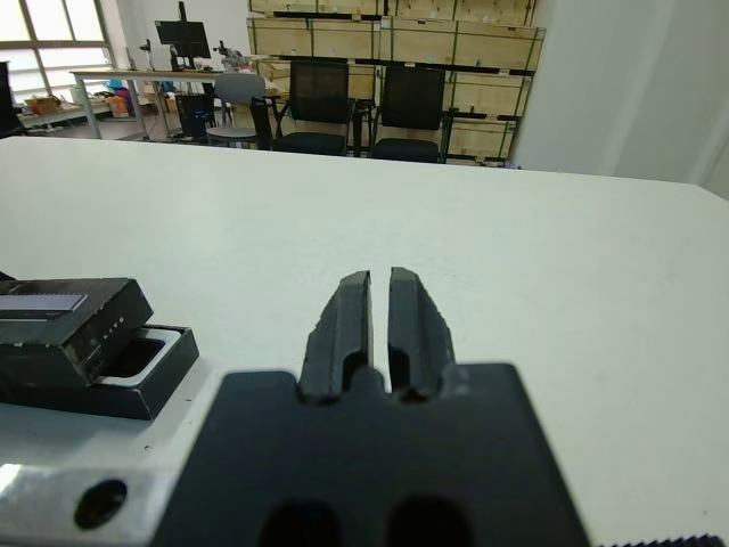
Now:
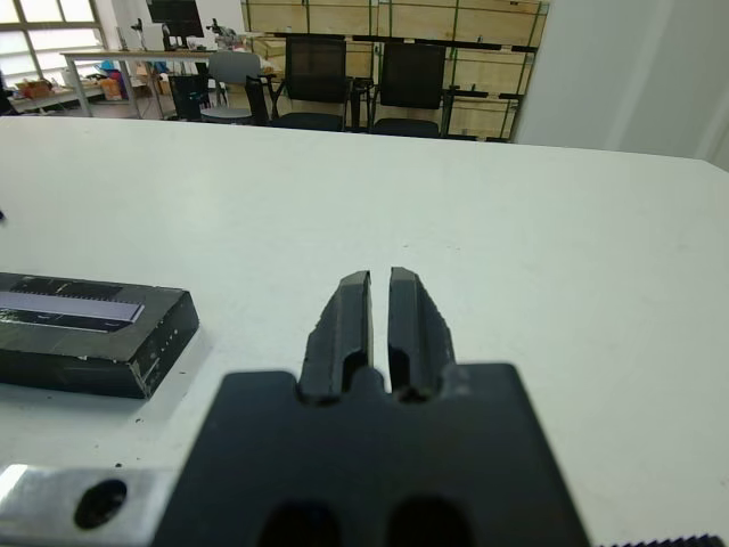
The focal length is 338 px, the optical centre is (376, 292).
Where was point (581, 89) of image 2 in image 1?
[577, 111]
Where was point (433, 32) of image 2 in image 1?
[433, 56]
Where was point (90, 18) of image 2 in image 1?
[100, 38]
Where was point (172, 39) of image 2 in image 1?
[180, 59]
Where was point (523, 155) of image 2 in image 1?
[519, 179]
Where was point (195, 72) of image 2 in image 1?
[201, 91]
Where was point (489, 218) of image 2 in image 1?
[484, 242]
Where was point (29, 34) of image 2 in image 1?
[39, 52]
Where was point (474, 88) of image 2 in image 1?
[473, 110]
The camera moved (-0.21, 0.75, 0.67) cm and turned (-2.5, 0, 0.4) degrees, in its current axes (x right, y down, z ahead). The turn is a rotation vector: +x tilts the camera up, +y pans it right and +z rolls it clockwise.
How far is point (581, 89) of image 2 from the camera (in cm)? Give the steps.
Same point in image 1: (577, 111)
Lens distortion: small
Corrected for the turn = (577, 111) rotated by (2.5, 0, -0.4) degrees = (581, 90)
Disparity in y = 90 − 89 = 1 px, too small to triangulate
Depth by eye ≈ 190.1 cm
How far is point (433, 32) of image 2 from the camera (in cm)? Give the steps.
Same point in image 1: (433, 56)
Lens distortion: small
Corrected for the turn = (433, 56) rotated by (2.5, 0, -0.4) degrees = (433, 33)
Disparity in y = 33 − 32 = 1 px, too small to triangulate
Depth by eye ≈ 215.0 cm
